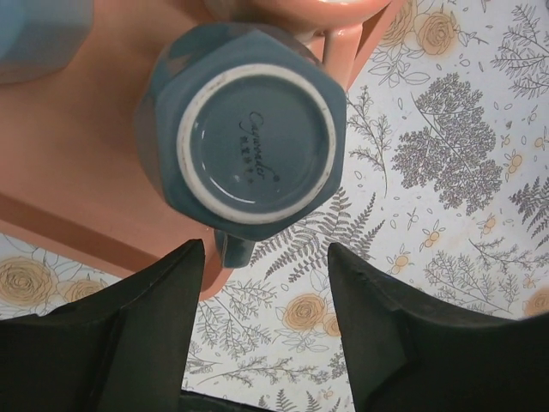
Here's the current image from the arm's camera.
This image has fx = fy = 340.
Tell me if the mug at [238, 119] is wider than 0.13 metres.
No

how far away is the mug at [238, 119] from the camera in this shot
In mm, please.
About 93 millimetres

